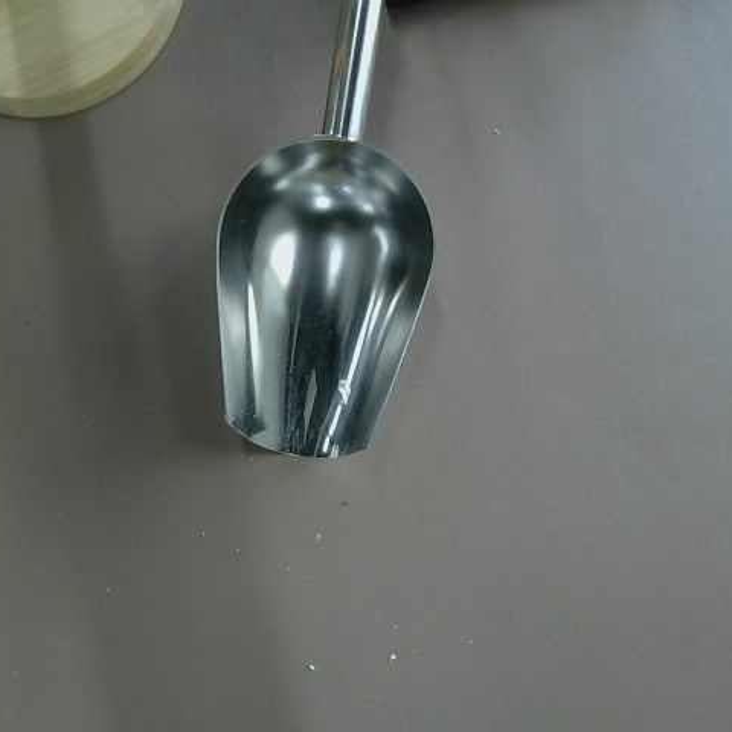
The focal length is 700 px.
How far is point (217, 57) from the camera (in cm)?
36.0
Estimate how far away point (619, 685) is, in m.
0.339
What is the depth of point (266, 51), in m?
0.359
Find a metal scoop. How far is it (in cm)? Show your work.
Location: (324, 296)
Opposite edges: (218, 229), (430, 229)
Apparent size = 430 − 218 = 212 px
Actual size ≈ 9.4 cm
Distance = focal length × actual size ÷ apparent size = 700 × 9.4 ÷ 212 = 31.0 cm
